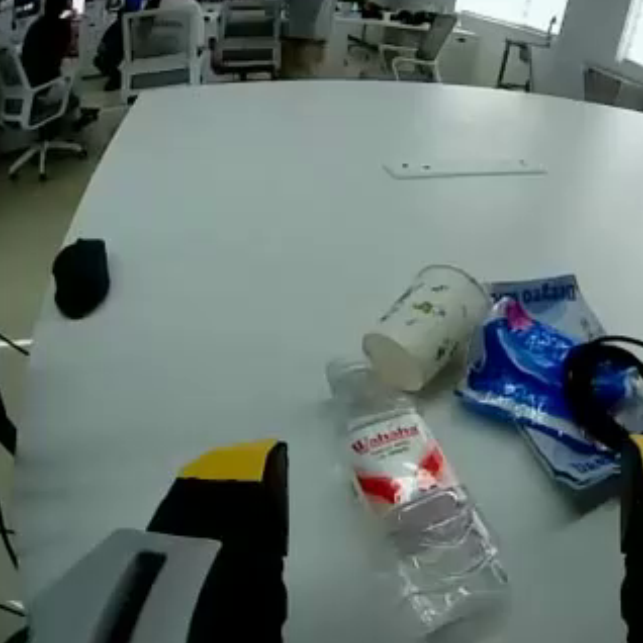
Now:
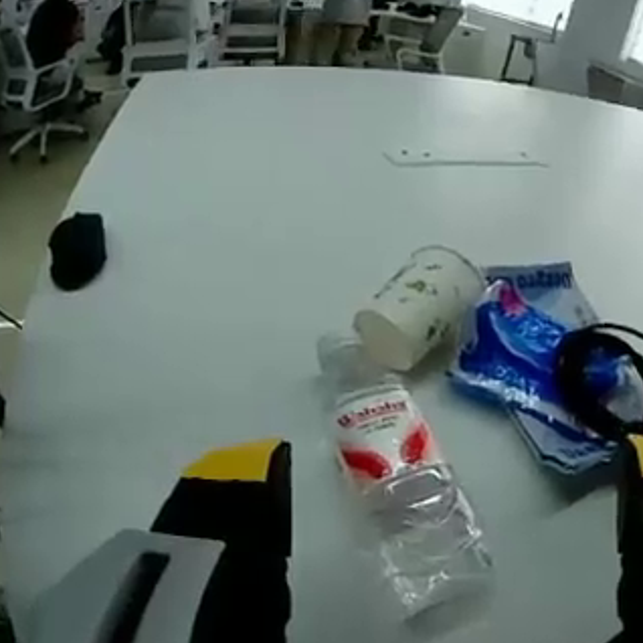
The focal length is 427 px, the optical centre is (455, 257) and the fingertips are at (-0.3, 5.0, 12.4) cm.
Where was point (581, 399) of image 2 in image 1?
[590, 412]
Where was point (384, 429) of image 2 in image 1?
[398, 454]
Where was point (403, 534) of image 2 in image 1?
[419, 555]
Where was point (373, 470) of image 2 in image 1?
[388, 494]
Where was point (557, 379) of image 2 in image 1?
[565, 392]
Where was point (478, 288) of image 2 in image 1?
[484, 306]
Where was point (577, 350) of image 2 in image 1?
[584, 363]
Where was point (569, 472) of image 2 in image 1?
[581, 487]
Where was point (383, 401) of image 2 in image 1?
[395, 426]
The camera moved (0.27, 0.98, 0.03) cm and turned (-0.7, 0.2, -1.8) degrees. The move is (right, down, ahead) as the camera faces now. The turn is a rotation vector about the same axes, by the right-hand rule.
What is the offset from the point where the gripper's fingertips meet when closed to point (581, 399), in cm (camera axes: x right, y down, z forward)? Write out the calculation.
Same point in image 1: (590, 412)
Lens distortion: too large to triangulate
Estimated depth ≈ 27.6 cm
Right of the camera ≈ 8.8 cm
Down from the camera ≈ 9.9 cm
Offset = (right, down, depth) - fingertips = (8.8, 9.9, 27.6) - (-0.3, 5.0, 12.4) = (9.1, 4.9, 15.2) cm
Between the fingers? no
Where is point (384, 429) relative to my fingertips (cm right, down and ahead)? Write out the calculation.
Same point in image 1: (398, 454)
Lens distortion: too large to triangulate
Estimated depth ≈ 19.9 cm
Right of the camera ≈ -3.5 cm
Down from the camera ≈ 8.6 cm
Offset = (right, down, depth) - fingertips = (-3.5, 8.6, 19.9) - (-0.3, 5.0, 12.4) = (-3.2, 3.6, 7.5) cm
Between the fingers? no
